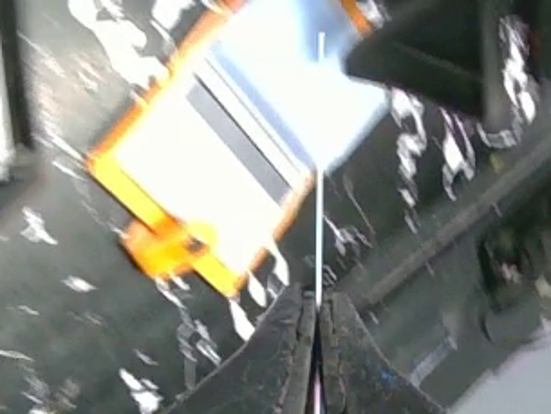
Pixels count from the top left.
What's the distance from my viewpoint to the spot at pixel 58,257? Approx. 34.5 centimeters
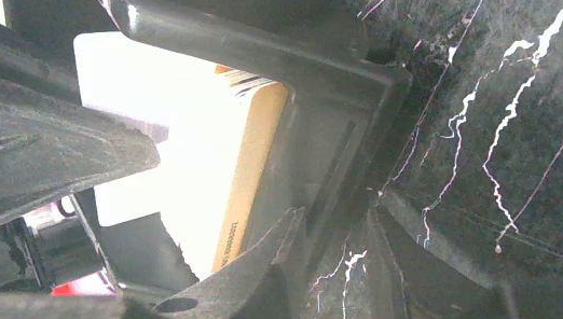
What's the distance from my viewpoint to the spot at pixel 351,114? Approx. 12.0 centimeters
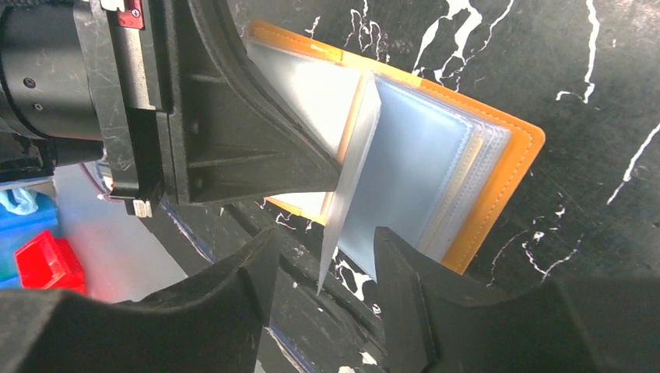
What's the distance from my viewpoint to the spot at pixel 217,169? Approx. 16.5 centimeters
